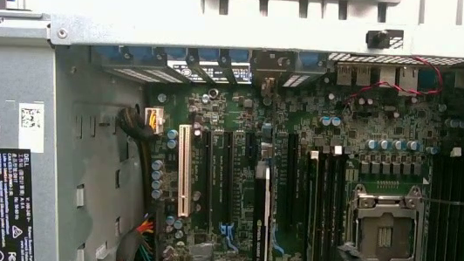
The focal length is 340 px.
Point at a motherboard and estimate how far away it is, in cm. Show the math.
Location: (287, 205)
Endpoints: (154, 204), (428, 206)
Apparent size = sqrt((428 - 154)^2 + (206 - 204)^2) = 274 px
True size: about 26.9 cm
Depth = focal length * true size / apparent size = 340 * 26.9 / 274 = 33.4 cm
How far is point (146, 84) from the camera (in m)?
0.323
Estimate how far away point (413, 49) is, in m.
0.180
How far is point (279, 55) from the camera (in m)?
0.215
